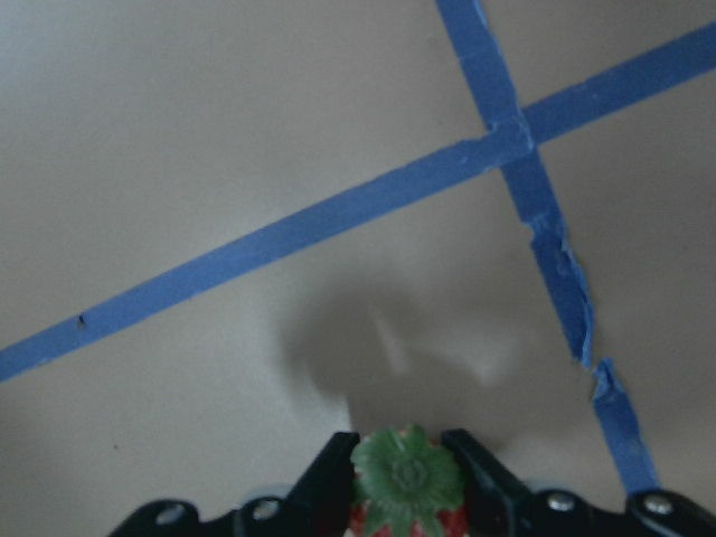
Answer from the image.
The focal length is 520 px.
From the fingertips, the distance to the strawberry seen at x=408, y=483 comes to 0.033 m.
